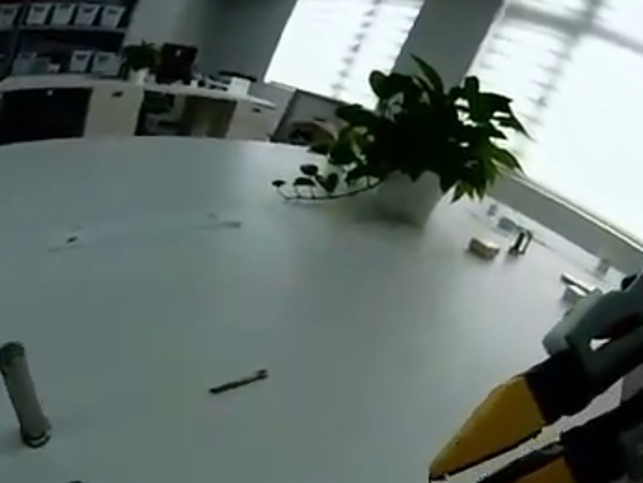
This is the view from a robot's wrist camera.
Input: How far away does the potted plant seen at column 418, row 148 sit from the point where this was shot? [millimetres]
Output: About 787 mm.
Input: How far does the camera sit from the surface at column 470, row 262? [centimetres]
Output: Its depth is about 75.0 cm.
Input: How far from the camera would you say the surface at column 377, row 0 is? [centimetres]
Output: 314.5 cm, roughly.
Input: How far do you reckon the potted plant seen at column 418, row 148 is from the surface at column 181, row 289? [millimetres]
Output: My estimate is 573 mm.
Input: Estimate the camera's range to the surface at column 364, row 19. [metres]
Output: It's roughly 3.245 m from the lens.
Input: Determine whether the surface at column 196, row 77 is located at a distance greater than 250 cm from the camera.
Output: yes
